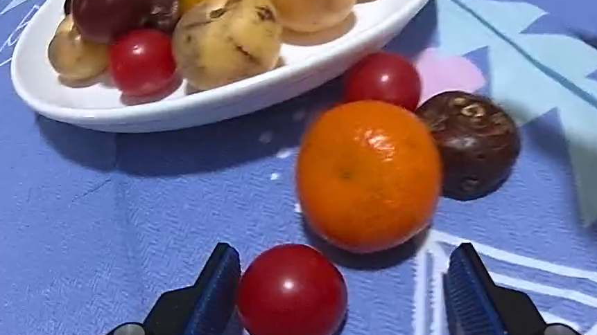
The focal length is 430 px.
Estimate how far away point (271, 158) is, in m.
0.169
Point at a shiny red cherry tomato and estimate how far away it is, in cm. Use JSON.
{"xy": [291, 298], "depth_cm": 10.2}
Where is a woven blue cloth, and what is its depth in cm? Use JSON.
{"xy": [2, 244], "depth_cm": 14.4}
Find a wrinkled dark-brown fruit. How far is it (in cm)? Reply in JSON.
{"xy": [471, 145], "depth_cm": 13.9}
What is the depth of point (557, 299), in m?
0.120
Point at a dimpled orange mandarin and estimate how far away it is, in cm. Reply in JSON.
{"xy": [369, 175], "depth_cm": 11.7}
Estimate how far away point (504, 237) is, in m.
0.138
